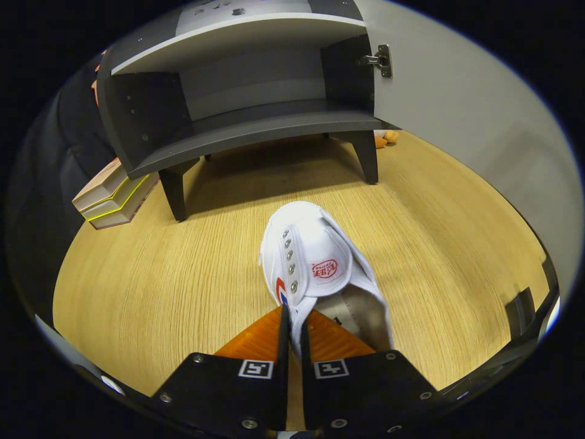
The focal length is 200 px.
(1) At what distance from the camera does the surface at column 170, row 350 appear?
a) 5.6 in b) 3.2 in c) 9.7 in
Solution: a) 5.6 in
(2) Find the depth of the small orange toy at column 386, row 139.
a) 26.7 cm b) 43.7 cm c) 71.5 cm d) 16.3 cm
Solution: b) 43.7 cm
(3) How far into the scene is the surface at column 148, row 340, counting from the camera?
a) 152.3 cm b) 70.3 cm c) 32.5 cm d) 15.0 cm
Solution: d) 15.0 cm
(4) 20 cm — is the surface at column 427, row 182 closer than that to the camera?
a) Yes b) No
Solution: b) No
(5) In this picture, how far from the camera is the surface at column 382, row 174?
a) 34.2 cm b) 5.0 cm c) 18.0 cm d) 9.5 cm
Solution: a) 34.2 cm
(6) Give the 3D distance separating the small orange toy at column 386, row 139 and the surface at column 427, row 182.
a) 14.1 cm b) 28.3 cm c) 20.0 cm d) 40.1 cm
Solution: c) 20.0 cm
